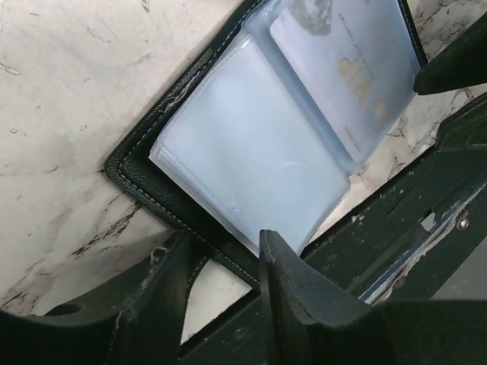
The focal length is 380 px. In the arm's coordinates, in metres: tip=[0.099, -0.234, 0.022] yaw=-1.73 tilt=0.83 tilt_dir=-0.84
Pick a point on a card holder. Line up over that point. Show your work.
Card holder: at (139, 177)
Where the gripper would land: (211, 230)
Gap right in the image: about -0.030 m
Gap up in the image: about 0.027 m
Image right, in the arm's axes = (cos(yaw), sin(yaw)) = (cos(-1.73), sin(-1.73)) = (-0.159, -0.987)
Image up, in the arm's axes = (-sin(yaw), cos(yaw)) = (0.987, -0.159)
Move = gap right * image right + gap up * image up = -0.030 * (-0.159, -0.987) + 0.027 * (0.987, -0.159) = (0.031, 0.025) m
New position = tip + move = (0.099, -0.234) + (0.031, 0.025) = (0.130, -0.209) m
Length of the move = sqrt(0.031^2 + 0.025^2) = 0.040 m
Lined up to begin with (within 0.02 m)? 0.040 >= 0.02, so no
